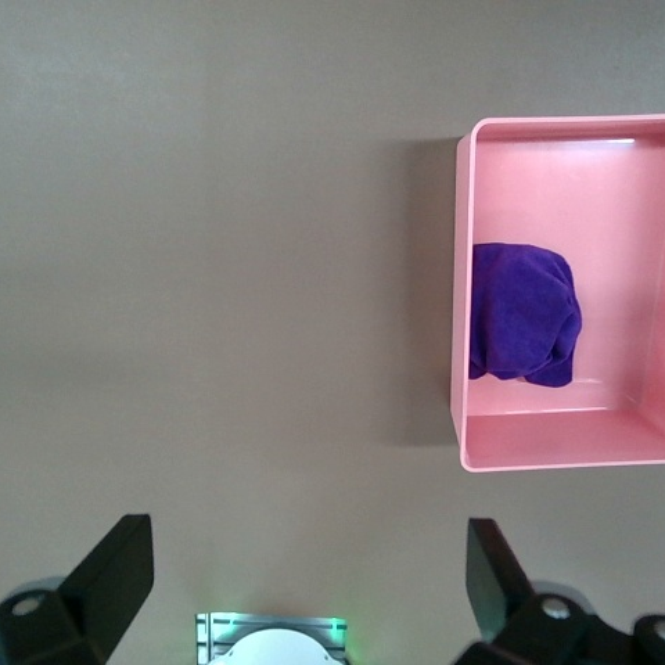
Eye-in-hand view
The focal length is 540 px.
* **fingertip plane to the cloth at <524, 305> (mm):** 368
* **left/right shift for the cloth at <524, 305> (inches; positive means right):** 7.2
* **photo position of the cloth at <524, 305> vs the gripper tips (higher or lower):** higher
